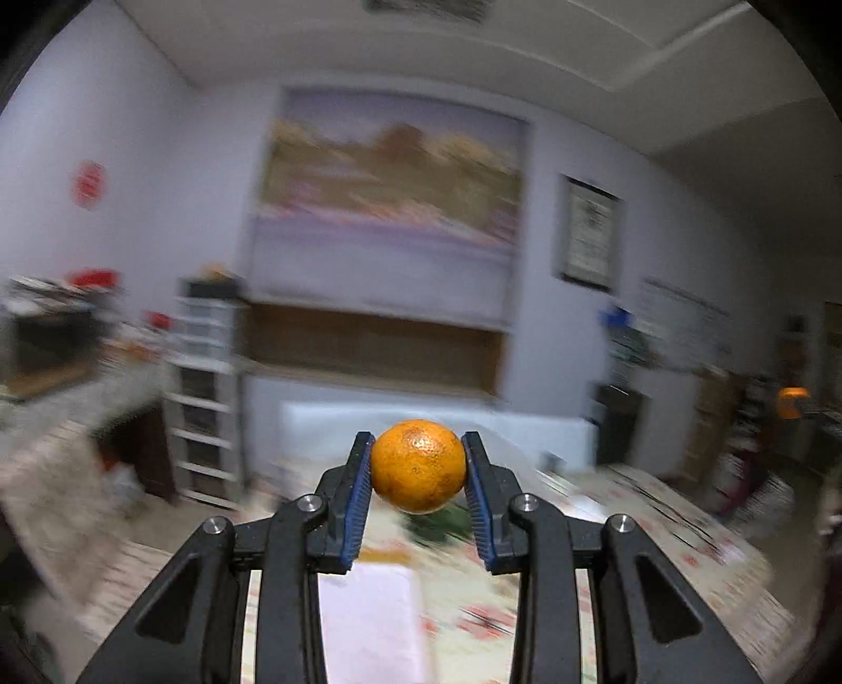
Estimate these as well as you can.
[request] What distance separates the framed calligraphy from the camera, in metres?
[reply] 1.796 meters
